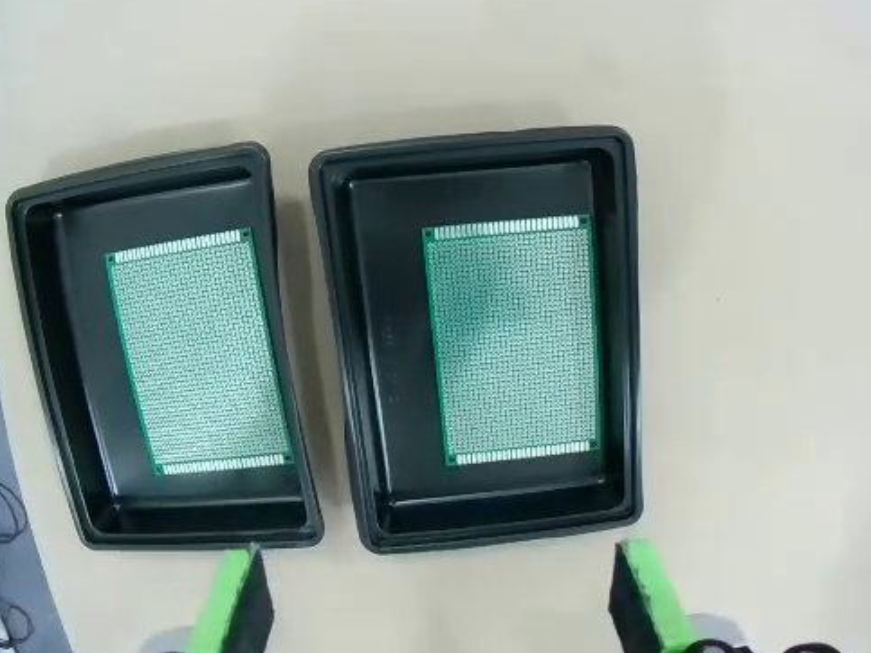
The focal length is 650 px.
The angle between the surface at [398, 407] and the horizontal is 1°.
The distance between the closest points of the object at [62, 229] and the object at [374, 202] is 16 mm.
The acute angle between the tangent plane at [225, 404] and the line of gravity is 88°.
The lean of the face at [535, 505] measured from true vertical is 10°.
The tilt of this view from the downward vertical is 12°.
